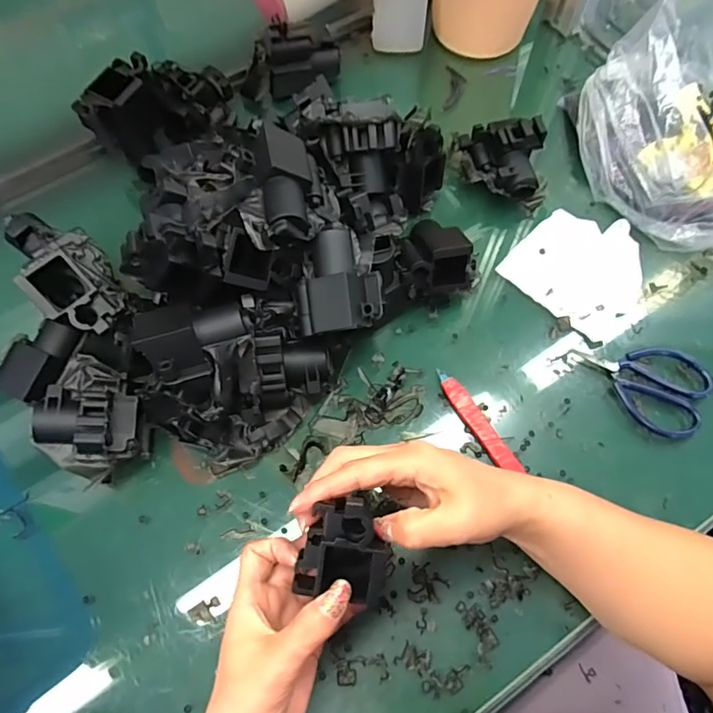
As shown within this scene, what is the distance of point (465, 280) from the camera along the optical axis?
0.418 meters

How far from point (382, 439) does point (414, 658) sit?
161mm

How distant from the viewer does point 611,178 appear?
0.482 metres

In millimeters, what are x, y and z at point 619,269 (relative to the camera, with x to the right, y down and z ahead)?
(235, -74, 451)

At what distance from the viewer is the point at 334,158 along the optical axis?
1.512ft

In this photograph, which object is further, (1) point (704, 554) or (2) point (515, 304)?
(2) point (515, 304)

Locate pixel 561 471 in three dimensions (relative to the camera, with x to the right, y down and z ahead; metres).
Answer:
(0.163, 0.093, 0.381)

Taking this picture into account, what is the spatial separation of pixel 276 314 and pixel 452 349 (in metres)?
0.153

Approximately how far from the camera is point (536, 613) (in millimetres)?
334

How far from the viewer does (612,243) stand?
1.531 feet

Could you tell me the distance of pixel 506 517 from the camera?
0.269m

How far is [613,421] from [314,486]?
0.271 m

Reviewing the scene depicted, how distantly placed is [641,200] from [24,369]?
20.78 inches

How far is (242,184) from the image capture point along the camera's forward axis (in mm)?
348

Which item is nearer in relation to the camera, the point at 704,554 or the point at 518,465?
the point at 704,554

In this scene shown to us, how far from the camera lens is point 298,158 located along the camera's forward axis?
1.203 ft

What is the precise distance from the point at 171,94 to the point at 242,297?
0.780ft

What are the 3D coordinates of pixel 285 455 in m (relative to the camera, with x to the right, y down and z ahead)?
(-0.055, 0.081, 0.387)

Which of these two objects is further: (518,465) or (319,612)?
(518,465)

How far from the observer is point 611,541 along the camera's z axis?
0.923ft

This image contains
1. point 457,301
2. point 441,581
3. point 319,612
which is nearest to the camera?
point 319,612

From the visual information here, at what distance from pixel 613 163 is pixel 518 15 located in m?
0.206

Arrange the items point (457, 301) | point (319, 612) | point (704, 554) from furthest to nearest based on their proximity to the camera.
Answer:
point (457, 301)
point (704, 554)
point (319, 612)
